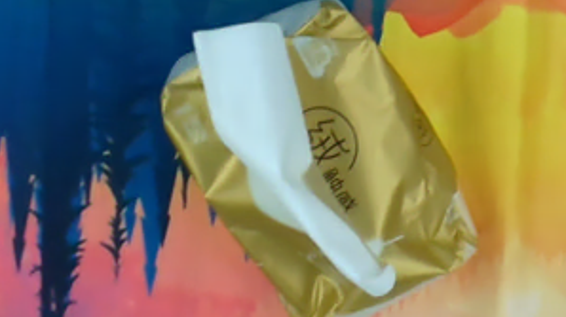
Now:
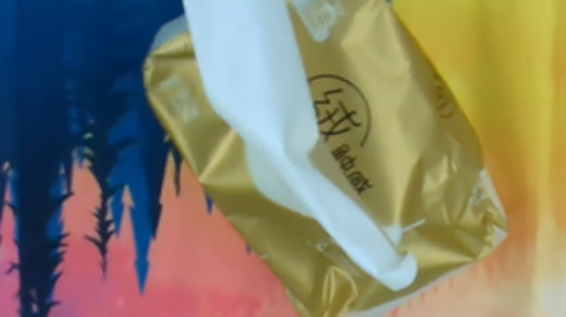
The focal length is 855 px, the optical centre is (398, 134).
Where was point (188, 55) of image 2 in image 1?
[199, 88]
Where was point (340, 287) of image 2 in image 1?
[328, 293]
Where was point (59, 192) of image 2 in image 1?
[79, 203]
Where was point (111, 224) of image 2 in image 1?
[124, 233]
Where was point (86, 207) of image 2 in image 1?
[102, 217]
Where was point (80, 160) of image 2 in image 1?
[99, 174]
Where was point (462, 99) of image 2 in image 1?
[440, 130]
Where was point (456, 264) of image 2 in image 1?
[431, 275]
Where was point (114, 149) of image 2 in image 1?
[129, 165]
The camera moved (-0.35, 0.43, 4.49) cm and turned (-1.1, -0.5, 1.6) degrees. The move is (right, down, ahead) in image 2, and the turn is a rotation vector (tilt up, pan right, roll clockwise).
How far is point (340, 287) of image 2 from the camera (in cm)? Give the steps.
Match in image 1: (328, 293)
Lens distortion: small
Without the rotation = (328, 293) rotated by (1.1, 0.5, -1.6) degrees = (340, 278)
Shift in y = 278 − 287 = -9 px, too small to triangulate
Estimated depth ≈ 33.7 cm
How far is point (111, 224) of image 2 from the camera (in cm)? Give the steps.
Match in image 1: (124, 233)
Lens distortion: small
Without the rotation = (124, 233) rotated by (1.1, 0.5, -1.6) degrees = (135, 224)
Shift in x = 135 − 111 = 24 px
Pixels from centre = 135 − 398 = -263 px
Depth = (focal length × move right − pixels from centre × move ahead) / shift = (855 × (-0.35) − (-263) × 4.49) / 24 = (-299.25 − (-1180.87)) / 24 = 881.62 / 24 = 36.7 cm
